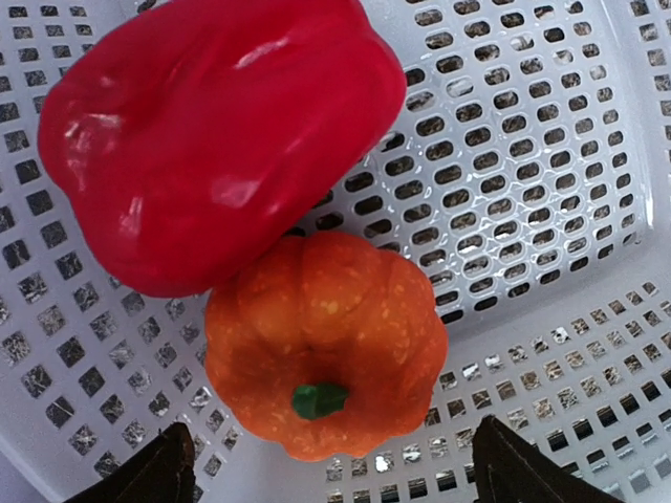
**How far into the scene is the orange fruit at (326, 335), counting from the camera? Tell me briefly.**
91 mm, roughly.

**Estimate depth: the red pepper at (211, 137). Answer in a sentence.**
That's 68 mm.

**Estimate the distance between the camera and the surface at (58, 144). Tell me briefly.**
Close to 66 mm.

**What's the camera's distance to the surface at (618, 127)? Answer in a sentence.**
It's 110 mm away.

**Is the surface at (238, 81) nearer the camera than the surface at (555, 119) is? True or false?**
true

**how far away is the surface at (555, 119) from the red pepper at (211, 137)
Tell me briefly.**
~124 mm

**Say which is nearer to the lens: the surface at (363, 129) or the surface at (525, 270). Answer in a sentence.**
The surface at (363, 129) is closest.

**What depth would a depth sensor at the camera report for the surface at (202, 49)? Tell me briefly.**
66 mm.

